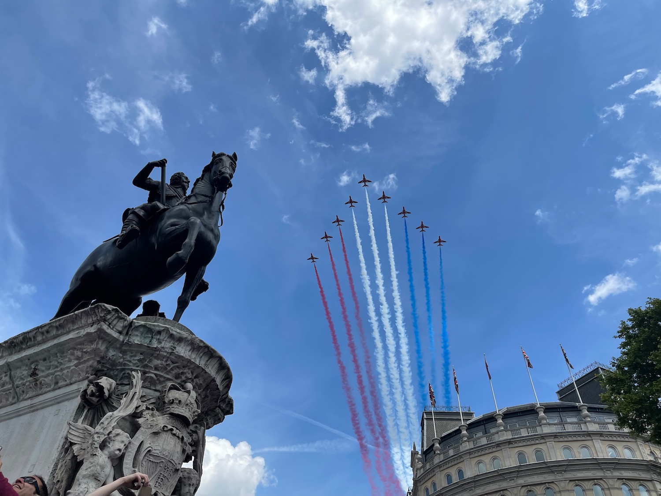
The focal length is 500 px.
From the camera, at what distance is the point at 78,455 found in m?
4.26

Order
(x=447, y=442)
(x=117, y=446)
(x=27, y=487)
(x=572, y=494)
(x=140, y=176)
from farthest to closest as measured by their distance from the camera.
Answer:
(x=447, y=442) > (x=572, y=494) > (x=140, y=176) > (x=117, y=446) > (x=27, y=487)

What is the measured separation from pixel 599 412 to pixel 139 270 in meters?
55.4

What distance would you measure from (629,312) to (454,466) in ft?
112

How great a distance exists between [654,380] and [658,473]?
1145 inches

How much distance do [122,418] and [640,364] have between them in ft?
72.8

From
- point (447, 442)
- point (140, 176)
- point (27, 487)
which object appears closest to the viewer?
point (27, 487)

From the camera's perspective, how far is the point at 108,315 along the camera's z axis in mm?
4938

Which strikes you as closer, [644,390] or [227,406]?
[227,406]

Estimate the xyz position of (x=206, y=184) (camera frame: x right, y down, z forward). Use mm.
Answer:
(-1791, -907, 7203)

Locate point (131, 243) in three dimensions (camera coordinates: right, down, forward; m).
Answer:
(-2.61, -0.06, 6.56)

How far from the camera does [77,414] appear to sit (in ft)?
15.2

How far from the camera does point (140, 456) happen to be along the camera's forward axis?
442 centimetres

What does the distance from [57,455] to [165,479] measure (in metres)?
0.93

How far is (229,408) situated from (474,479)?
48135 mm

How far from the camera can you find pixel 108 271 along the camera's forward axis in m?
6.65

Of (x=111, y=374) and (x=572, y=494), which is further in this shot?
(x=572, y=494)

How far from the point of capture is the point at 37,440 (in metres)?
4.60

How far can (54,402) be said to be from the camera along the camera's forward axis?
485 cm

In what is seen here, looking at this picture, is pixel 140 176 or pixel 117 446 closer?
pixel 117 446

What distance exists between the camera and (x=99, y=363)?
4969mm

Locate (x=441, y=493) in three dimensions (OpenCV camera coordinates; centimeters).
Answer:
(1106, 2436, 4978)

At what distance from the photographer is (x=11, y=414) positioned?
5070mm
